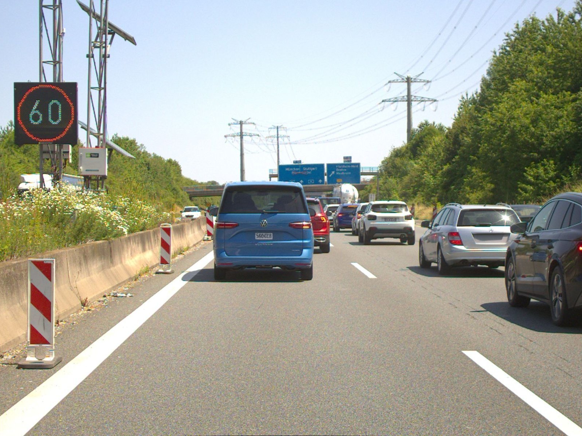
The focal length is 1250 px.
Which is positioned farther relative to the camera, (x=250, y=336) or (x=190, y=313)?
(x=190, y=313)

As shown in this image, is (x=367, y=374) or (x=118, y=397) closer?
(x=118, y=397)

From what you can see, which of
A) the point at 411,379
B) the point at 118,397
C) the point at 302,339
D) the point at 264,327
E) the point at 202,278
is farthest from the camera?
the point at 202,278

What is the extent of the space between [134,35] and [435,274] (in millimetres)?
9040

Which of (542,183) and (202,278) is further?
(542,183)

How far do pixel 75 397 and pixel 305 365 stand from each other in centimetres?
261

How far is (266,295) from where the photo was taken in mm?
19452

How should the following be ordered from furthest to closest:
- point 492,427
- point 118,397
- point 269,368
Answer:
point 269,368 → point 118,397 → point 492,427

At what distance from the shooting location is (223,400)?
9356 millimetres

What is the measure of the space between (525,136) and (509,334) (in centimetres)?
6721

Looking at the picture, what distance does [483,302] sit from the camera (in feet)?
60.6

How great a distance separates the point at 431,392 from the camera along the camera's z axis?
9799 mm

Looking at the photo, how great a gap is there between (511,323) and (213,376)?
18.5 feet

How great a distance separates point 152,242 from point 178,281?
4.50 m

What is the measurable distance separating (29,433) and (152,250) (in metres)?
18.7

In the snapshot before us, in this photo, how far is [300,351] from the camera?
12659 millimetres

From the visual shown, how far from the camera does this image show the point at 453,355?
12.1m

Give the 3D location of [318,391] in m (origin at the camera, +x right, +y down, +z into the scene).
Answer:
(0.22, 1.37, 9.89)

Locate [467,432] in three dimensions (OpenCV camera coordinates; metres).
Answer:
(1.15, 1.39, 8.15)

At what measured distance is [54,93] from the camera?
2216 centimetres

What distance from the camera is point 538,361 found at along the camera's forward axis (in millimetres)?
11983

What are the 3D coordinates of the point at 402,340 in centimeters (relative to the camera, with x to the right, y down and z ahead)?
(119, 130, 1331)

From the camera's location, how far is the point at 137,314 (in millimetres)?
16284
